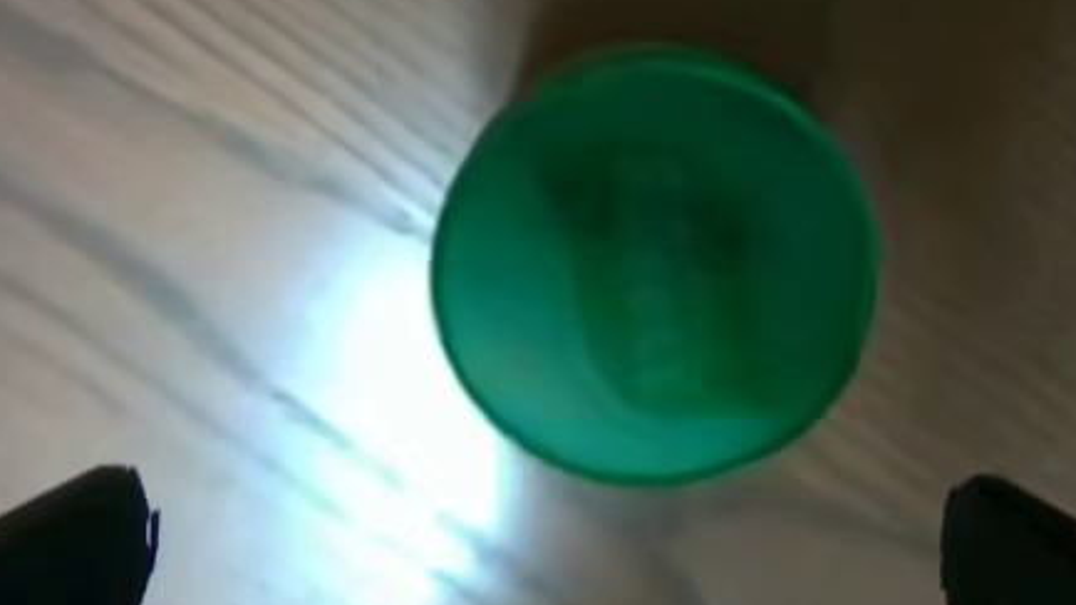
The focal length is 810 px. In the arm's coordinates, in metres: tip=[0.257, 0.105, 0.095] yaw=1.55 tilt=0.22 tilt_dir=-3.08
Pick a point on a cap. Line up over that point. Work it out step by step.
Cap: at (655, 261)
Spot straight below the gripper: (547, 420)
Error right in the image: about 0.015 m
Error up in the image: about 0.024 m
Image right, in the arm's axes = (cos(yaw), sin(yaw)) = (cos(1.55), sin(1.55)) = (0.021, 1.000)
Image up, in the arm's axes = (-sin(yaw), cos(yaw)) = (-1.000, 0.021)
Move = error right * image right + error up * image up = 0.015 * (0.021, 1.000) + 0.024 * (-1.000, 0.021) = (-0.024, 0.016) m
Target = tip + move = (0.257, 0.105) + (-0.024, 0.016) = (0.233, 0.121) m
Distance to move = sqrt((-0.024)^2 + 0.016^2) = 0.029 m
Lined up already (within 0.02 m)? 0.029 >= 0.02, so no
